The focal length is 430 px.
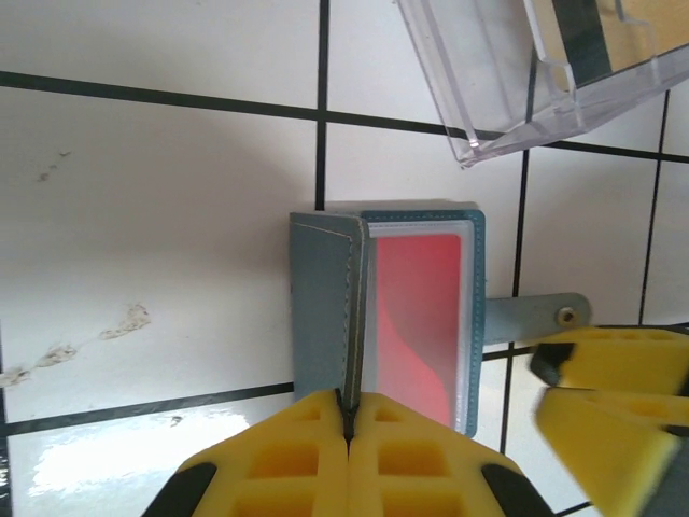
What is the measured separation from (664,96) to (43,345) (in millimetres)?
305

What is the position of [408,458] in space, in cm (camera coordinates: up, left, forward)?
(-3.3, -1.1, 7.0)

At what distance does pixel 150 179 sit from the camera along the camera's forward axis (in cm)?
13.2

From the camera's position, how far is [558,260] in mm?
210

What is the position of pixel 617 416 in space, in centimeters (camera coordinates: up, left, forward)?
(-4.6, -8.1, 12.4)

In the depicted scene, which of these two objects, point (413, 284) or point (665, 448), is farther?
point (413, 284)

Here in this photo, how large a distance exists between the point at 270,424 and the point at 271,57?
0.389 feet

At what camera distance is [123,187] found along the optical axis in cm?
12.9

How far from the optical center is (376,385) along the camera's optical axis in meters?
0.160

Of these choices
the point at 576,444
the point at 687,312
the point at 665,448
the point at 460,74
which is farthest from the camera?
the point at 687,312

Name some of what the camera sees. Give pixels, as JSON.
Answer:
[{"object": "clear tray", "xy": [506, 86]}]

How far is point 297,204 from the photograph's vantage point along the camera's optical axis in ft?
0.500

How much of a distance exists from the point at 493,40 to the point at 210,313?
15.6cm

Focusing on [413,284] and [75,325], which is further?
[413,284]

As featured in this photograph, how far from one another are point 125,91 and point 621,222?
239 mm

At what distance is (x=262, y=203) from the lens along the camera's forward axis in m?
0.147

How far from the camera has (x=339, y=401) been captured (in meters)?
0.086

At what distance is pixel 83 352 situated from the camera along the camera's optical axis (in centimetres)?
13.1
